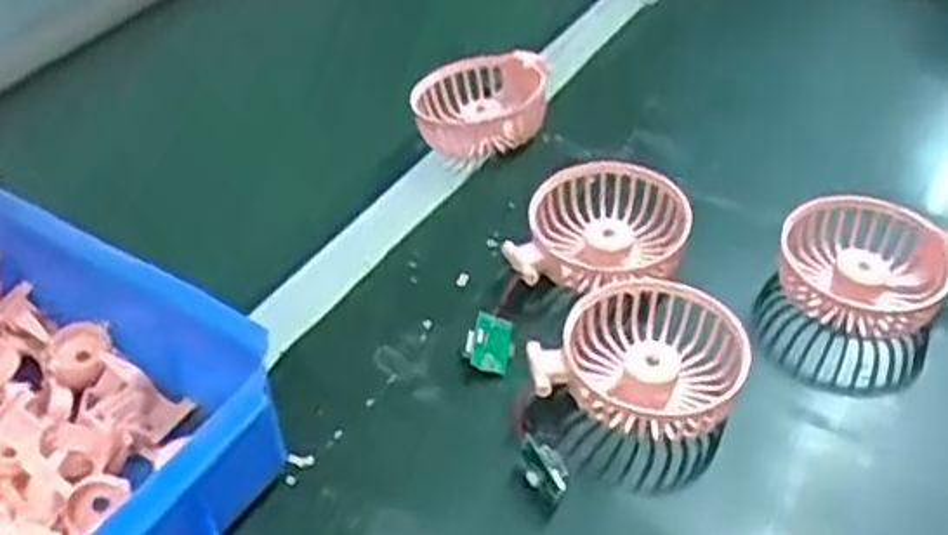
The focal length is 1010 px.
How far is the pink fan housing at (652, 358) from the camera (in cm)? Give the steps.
Opposite edges: (526, 358), (752, 358)
Actual size ≈ 11.5 cm
Size in the image = 752 - 526 = 226 px
Depth = focal length · actual size / size in the image = 1010 · 11.5 / 226 = 51.4 cm
